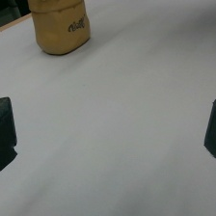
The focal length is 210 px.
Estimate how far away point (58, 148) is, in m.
0.181
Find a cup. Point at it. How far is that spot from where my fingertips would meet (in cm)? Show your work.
Where the fingertips would meet: at (114, 119), depth ≈ 11.2 cm
Cup: at (59, 24), depth ≈ 27.7 cm
Forward = object depth − fingertip depth = 27.7 − 11.2 = 16.5 cm
Right of the fingertips ≈ -5.8 cm
Down from the fingertips ≈ -12.3 cm
Distance = √(forward² + right² + down²) = √(16.5² + (-5.8)² + (-12.3)²) = 21.4 cm
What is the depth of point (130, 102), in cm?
20.9
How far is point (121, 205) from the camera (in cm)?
13.6
